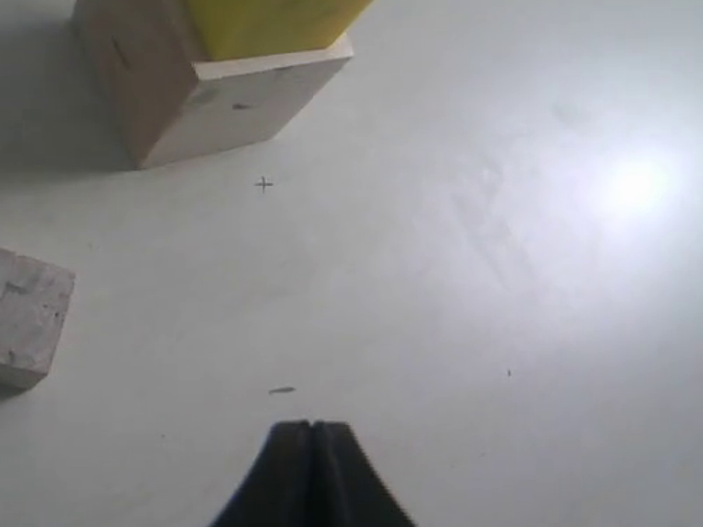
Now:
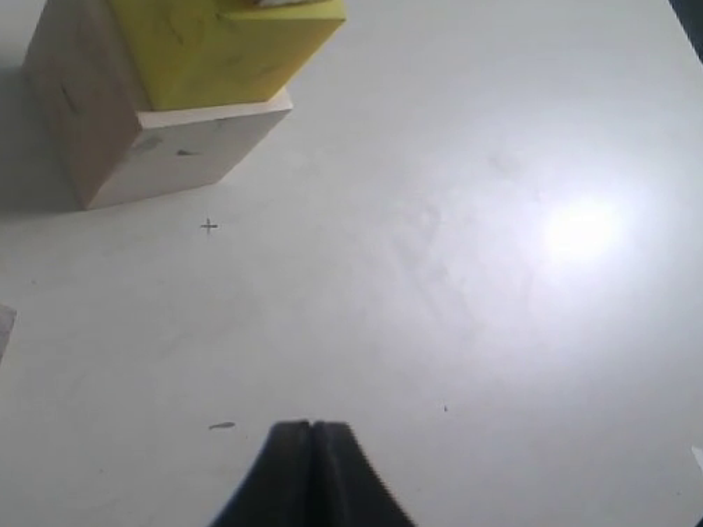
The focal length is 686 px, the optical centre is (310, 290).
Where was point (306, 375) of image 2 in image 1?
[365, 338]
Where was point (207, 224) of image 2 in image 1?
[262, 182]
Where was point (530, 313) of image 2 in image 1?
[596, 273]
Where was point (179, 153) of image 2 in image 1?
[235, 106]
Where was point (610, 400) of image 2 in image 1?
[679, 363]
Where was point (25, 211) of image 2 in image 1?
[79, 171]
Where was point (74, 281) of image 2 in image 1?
[130, 243]
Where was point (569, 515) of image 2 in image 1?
[637, 482]
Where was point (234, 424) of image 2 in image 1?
[294, 388]
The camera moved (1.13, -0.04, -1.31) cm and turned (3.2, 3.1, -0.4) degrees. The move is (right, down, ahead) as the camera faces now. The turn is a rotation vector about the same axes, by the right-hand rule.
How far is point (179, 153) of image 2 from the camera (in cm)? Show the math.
Same point in image 1: (235, 106)
Lens distortion: small
Without the rotation = (235, 106) rotated by (-3.2, -3.1, 0.4) degrees = (200, 145)
Disparity in x = 200 − 179 = 21 px
Pixels from centre = 200 − 310 = -110 px
Depth = (focal length × move right − pixels from centre × move ahead) ÷ disparity = (686 × 1.13 − (-110) × (-1.31)) ÷ 21 = (775.18 − 144.1) ÷ 21 = 631.08 ÷ 21 = 30.1 cm
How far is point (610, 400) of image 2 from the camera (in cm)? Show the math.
Same point in image 1: (679, 363)
Lens distortion: small
Without the rotation = (679, 363) rotated by (-3.2, -3.1, 0.4) degrees = (634, 402)
Disparity in x = 634 − 610 = 24 px
Pixels from centre = 634 − 310 = 324 px
Depth = (focal length × move right − pixels from centre × move ahead) ÷ disparity = (686 × 1.13 − 324 × (-1.31)) ÷ 24 = (775.18 − (-424.44)) ÷ 24 = 1199.62 ÷ 24 = 50.0 cm
